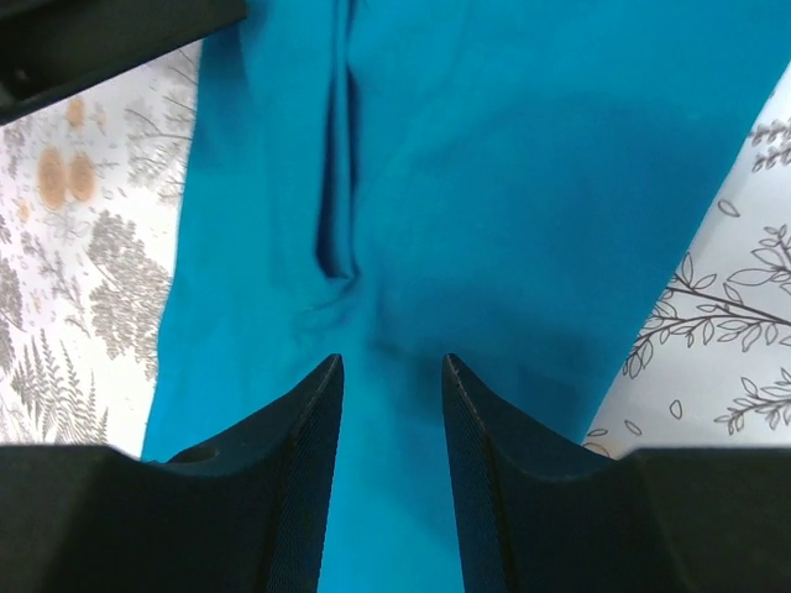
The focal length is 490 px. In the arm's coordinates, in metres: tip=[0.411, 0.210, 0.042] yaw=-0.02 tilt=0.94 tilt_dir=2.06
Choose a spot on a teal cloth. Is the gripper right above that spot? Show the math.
Teal cloth: at (478, 179)
Going straight down, the gripper lands at: (422, 354)
Offset right in the image ≈ 0.021 m
Offset up in the image ≈ 0.056 m
Image right, in the arm's axes = (cos(yaw), sin(yaw)) = (cos(-0.02), sin(-0.02)) = (1.000, -0.020)
Image up, in the arm's axes = (-sin(yaw), cos(yaw)) = (0.020, 1.000)
Move = offset right × image right + offset up × image up = 0.021 × (1.000, -0.020) + 0.056 × (0.020, 1.000) = (0.022, 0.056) m
New position = tip + move = (0.411, 0.210) + (0.022, 0.056) = (0.433, 0.266) m
Length of the move = √(0.022² + 0.056²) = 0.060 m
Lined up (within 0.02 m)? 0.060 ≥ 0.02, so no
